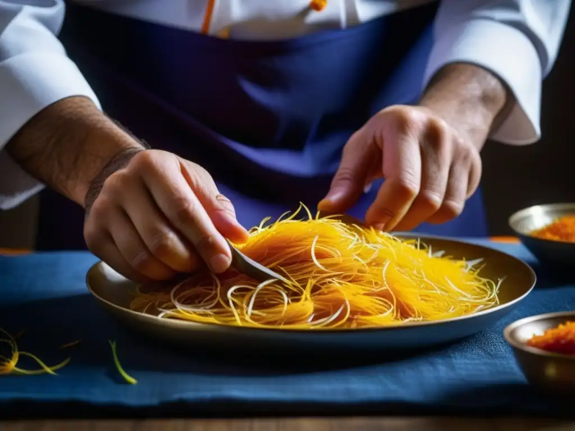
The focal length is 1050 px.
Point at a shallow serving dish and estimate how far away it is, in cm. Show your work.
Location: (328, 338)
Edges: (100, 304), (528, 293)
Size in pixels = √((528 - 100)² + (304 - 293)²) = 428 px
Real size ≈ 27.5 cm
Depth = focal length · real size / size in pixels = 1050 · 27.5 / 428 = 67.5 cm
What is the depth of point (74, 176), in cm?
87.7
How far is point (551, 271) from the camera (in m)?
0.881
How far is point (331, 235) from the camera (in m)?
0.792
